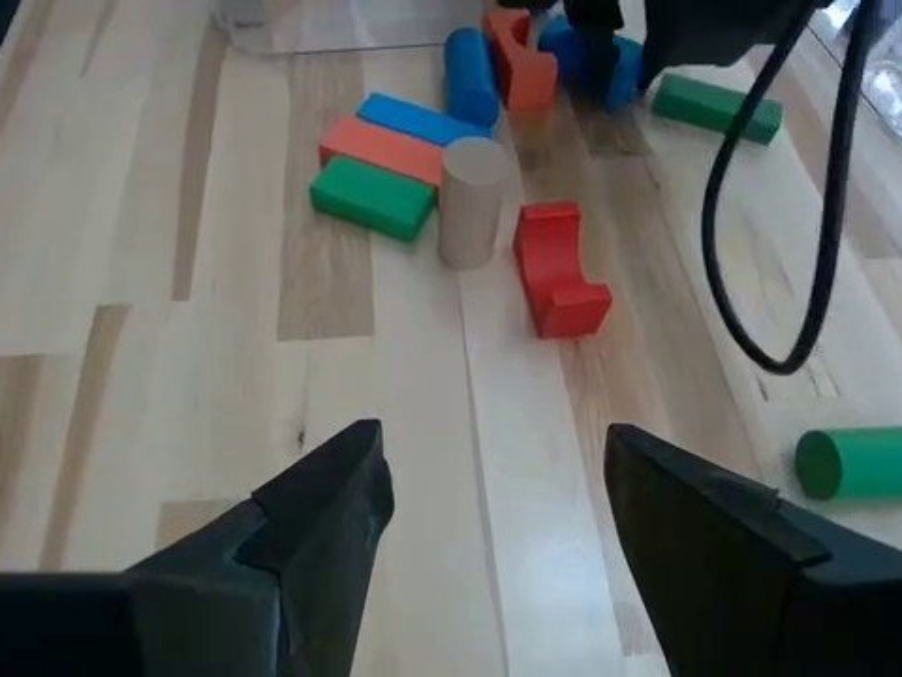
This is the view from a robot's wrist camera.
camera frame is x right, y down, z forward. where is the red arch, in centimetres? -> (6.0, -3.4, 30.5)
